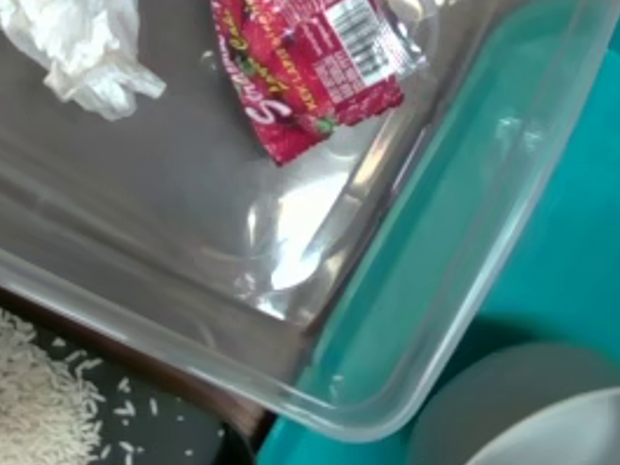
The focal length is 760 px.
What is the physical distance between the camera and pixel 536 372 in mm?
300

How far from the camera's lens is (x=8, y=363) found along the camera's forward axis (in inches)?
11.77

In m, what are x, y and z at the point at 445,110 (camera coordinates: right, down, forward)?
(0.056, -0.050, 0.313)

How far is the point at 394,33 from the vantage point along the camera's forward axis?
11.29 inches

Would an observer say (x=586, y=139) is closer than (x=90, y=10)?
No

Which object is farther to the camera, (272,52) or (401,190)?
(401,190)

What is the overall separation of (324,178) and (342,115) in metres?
0.035

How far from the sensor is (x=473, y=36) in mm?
315

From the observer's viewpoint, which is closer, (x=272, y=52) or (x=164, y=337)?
(x=164, y=337)

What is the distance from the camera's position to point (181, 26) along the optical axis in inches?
11.80

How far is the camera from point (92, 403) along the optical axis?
1.006 feet

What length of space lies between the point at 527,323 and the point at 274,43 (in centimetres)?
16.3

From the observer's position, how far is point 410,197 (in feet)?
1.018

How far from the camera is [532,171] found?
0.219 metres

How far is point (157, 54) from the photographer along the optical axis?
0.299m

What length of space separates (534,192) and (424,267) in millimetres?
50

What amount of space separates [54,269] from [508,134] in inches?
7.00

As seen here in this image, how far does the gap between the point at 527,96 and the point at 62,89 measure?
151 mm

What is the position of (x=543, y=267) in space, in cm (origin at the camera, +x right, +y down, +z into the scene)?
(10.2, 1.5, 33.2)

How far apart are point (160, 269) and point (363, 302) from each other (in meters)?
0.083

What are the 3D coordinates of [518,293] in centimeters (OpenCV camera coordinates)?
(9.0, 2.6, 33.1)

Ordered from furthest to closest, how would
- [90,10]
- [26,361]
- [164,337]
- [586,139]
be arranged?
[586,139]
[26,361]
[90,10]
[164,337]

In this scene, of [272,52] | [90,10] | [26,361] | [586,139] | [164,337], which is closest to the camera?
[164,337]
